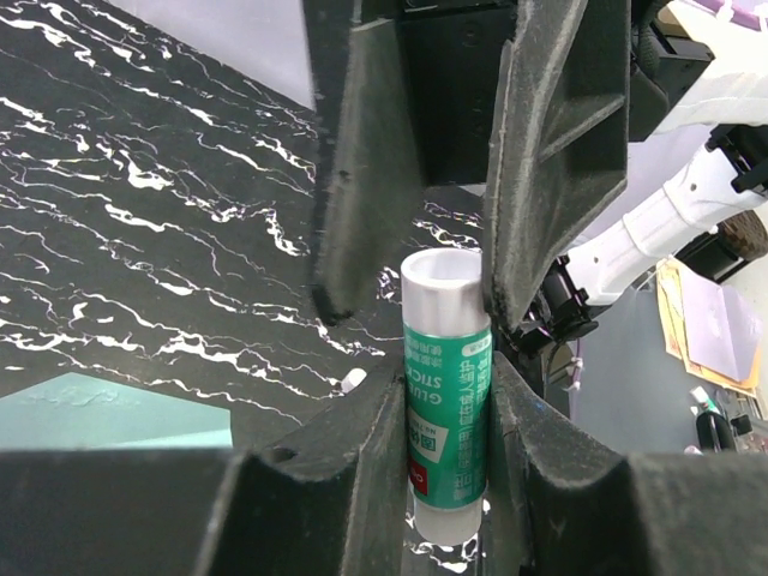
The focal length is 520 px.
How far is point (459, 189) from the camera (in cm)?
80.7
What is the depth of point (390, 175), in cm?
13.2
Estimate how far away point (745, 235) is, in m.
1.724
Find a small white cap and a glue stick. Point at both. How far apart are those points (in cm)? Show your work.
Small white cap: at (445, 527), depth ≈ 12.1 cm
Glue stick: at (449, 342), depth ≈ 10.6 cm
Offset in the image plane ≈ 4.5 cm
Depth offset = 12.1 - 10.6 = 1.5 cm
Distance = sqrt(offset in the image plane^2 + depth offset^2) = sqrt(4.5^2 + 1.5^2) = 4.7 cm
